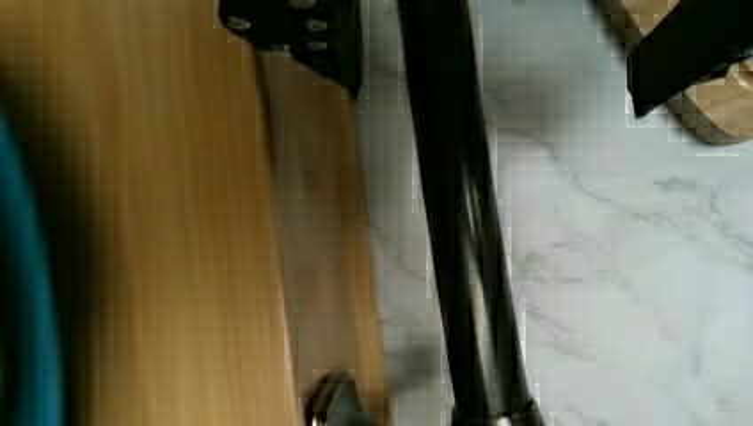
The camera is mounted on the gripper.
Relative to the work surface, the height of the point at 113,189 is 13 cm.
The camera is 25 cm above the work surface.
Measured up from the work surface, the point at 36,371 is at 16 cm.
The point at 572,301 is 0 cm above the work surface.
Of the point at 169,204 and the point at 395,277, the point at 395,277 is lower.
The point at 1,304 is 16 cm above the work surface.
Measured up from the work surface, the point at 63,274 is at 13 cm.
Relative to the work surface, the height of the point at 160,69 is 13 cm.
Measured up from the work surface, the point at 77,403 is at 14 cm.
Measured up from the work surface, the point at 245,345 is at 13 cm.
